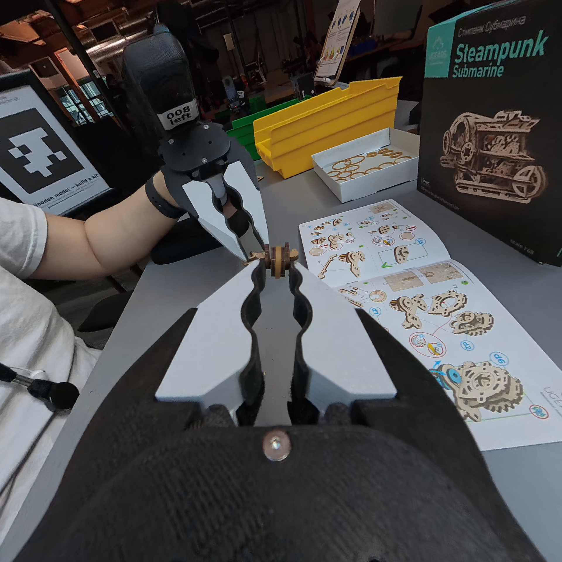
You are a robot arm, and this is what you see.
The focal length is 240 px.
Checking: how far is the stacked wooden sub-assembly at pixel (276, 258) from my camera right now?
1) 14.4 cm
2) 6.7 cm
1)
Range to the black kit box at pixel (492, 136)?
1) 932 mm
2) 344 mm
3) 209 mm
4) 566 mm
3)
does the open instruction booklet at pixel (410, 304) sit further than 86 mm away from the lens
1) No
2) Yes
2)
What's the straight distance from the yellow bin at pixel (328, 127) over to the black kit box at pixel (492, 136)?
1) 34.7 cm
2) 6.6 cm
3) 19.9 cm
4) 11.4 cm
1)
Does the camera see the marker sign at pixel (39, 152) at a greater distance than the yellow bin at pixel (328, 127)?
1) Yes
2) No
1)
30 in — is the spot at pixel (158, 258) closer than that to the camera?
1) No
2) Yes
2)
